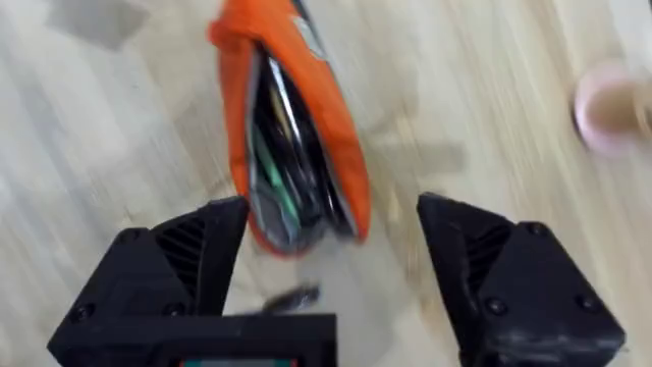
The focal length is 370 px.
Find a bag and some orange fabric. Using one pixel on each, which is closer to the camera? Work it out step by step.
Bag: pixel (295, 152), depth ≈ 30.5 cm
Orange fabric: pixel (255, 20), depth ≈ 23.9 cm
Compare the depths: 23.9 < 30.5
Answer: orange fabric
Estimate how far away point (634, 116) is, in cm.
30.0
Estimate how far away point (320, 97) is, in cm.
25.9
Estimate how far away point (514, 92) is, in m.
0.352
